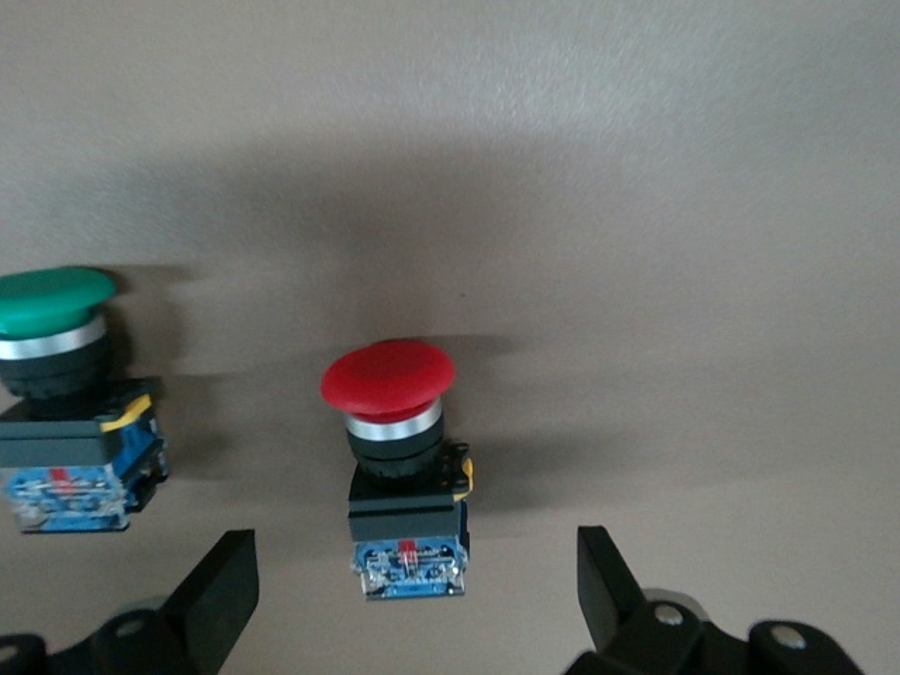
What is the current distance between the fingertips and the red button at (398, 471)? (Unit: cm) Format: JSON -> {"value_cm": 2.1}
